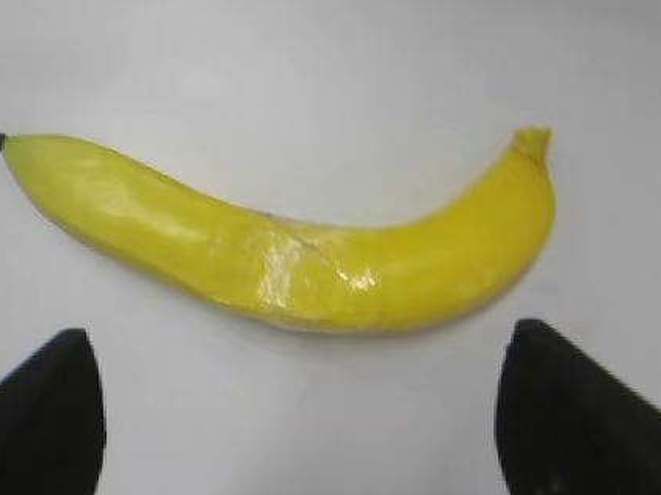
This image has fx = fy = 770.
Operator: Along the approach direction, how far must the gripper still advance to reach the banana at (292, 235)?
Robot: Something like 0.114 meters.
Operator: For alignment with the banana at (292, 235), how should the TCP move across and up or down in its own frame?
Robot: Shift 0.001 meters to the left and 0.026 meters down.
